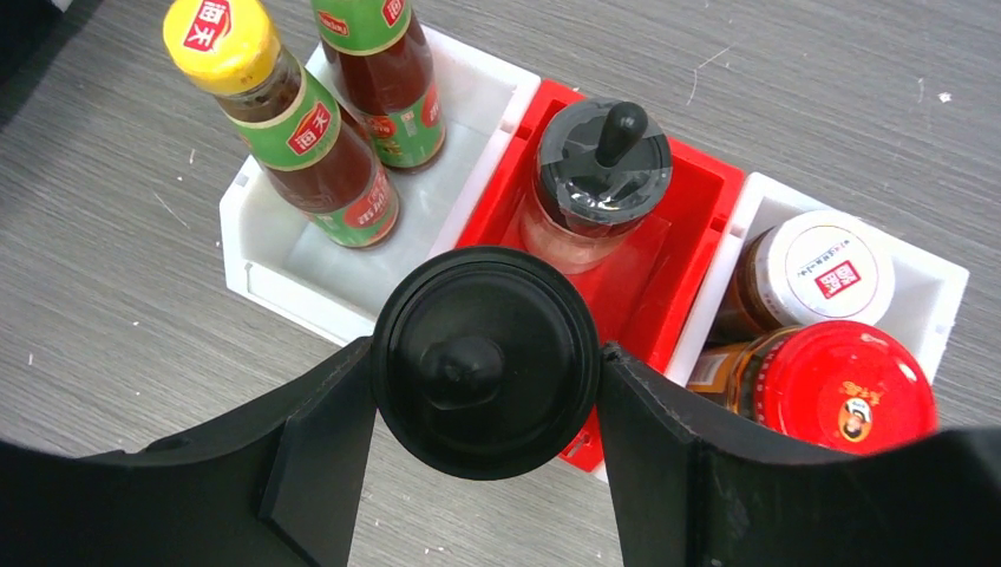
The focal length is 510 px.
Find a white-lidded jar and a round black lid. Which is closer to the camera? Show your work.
White-lidded jar: at (811, 278), depth ≈ 23.6 cm
Round black lid: at (484, 341), depth ≈ 12.2 cm
Compare the depths: 12.2 < 23.6
Closer to the camera: round black lid
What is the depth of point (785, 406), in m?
0.187
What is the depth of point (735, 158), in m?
0.351
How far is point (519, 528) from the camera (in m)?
0.309
